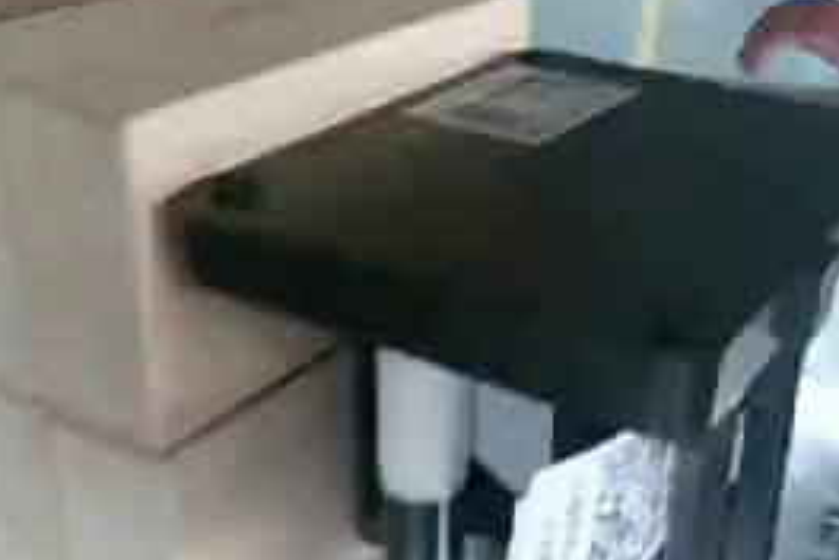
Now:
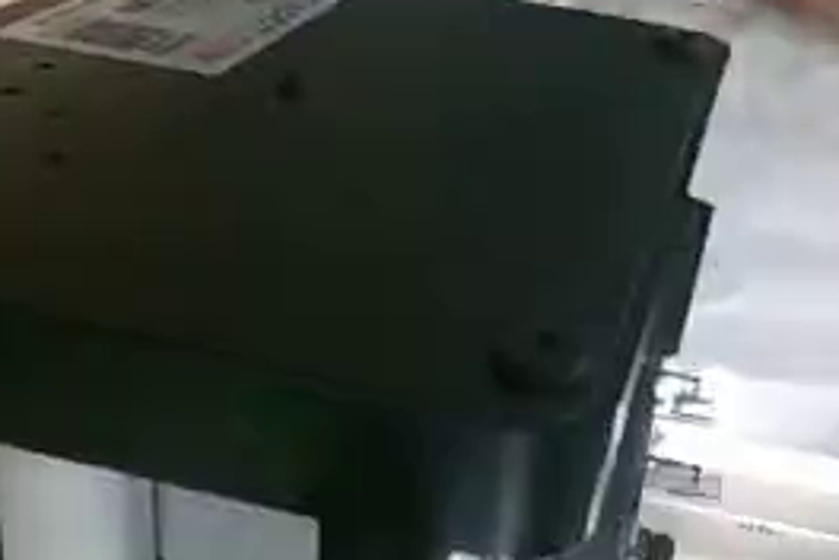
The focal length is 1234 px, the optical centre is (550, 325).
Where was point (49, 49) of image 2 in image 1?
[435, 123]
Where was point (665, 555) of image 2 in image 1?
out of view
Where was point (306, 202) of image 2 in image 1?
[575, 225]
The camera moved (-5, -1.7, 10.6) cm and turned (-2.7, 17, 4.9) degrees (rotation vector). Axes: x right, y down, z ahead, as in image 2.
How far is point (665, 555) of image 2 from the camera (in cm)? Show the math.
In image 1: out of view, so can't triangulate
Depth ≈ 705.4 cm
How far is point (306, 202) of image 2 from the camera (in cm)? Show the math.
In image 1: (575, 225)
Lens distortion: small
Corrected for the turn = (575, 225) rotated by (2.7, -17, -4.9) degrees = (188, 175)
Shift in x = 188 - 306 = -118 px
Pixels from centre = 188 - 550 = -362 px
Depth = (focal length * move right - pixels from centre * move ahead) / shift = (1234 * (-5) - (-362) * 10.6) / (-118) = (-6170 - (-3837.2)) / (-118) = -2332.8 / (-118) = 19.8 cm
